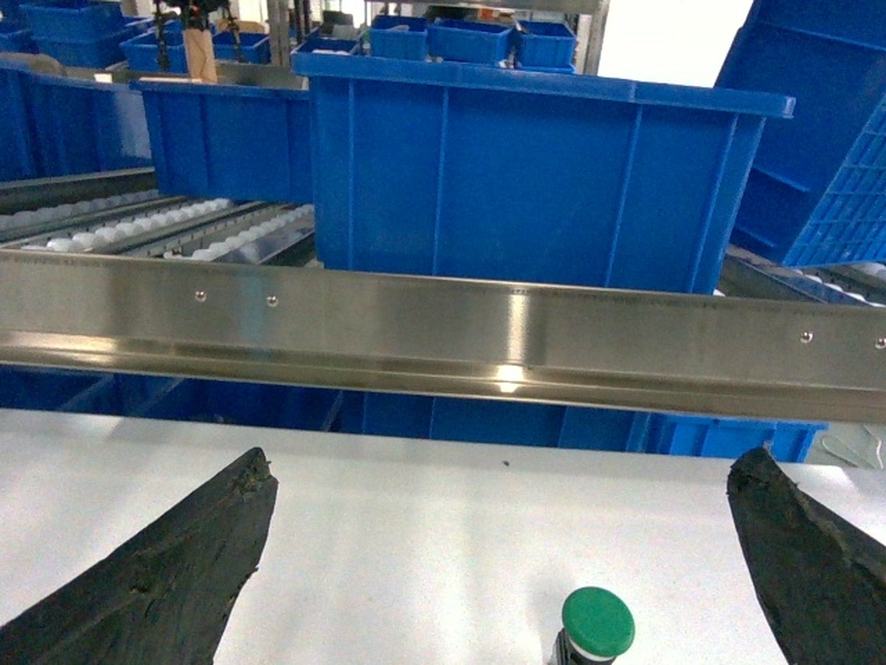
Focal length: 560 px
Laterally, the green button at <598, 625> lies away from the gripper tips by 2.5 inches to the right.
Only counting the approach direction, the green button at <598, 625> is forward of the fingertip plane by 3.8 inches.
